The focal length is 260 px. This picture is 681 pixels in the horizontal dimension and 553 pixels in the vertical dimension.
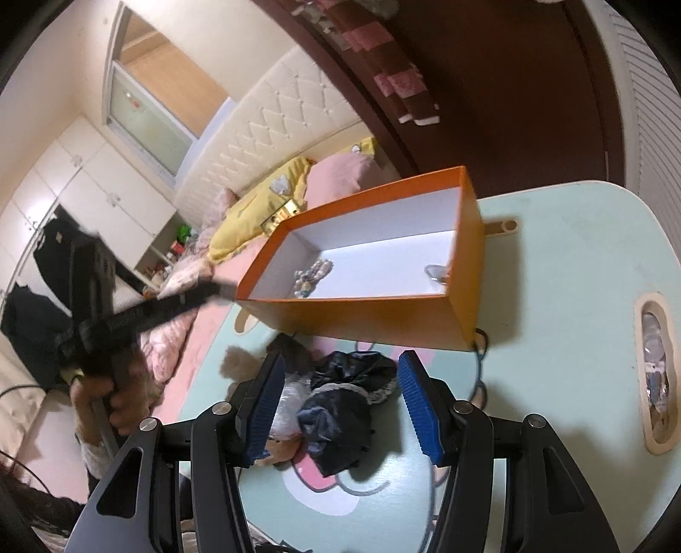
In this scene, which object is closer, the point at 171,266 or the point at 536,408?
the point at 536,408

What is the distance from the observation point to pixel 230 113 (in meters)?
0.86

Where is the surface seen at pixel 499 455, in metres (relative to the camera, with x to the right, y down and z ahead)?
(0.050, 0.052, 0.058)

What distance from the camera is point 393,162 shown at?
82.5 centimetres

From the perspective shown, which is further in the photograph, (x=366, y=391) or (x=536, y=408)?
(x=366, y=391)

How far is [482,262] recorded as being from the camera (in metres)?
0.19

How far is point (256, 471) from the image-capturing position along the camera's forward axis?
19.3cm

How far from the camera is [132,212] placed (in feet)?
5.17

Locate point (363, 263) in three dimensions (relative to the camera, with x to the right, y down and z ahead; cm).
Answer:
(2.6, -2.9, 29.2)

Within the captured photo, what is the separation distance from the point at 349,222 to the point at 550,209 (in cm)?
22.1

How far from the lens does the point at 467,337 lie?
15.2 centimetres

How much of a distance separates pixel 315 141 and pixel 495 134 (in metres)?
0.64

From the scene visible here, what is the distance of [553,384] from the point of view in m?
0.11

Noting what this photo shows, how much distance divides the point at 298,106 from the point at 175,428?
38.56 inches

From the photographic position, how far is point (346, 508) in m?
0.13

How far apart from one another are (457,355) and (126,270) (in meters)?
2.35

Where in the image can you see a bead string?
(313,275)

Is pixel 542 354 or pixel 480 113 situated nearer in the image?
pixel 542 354
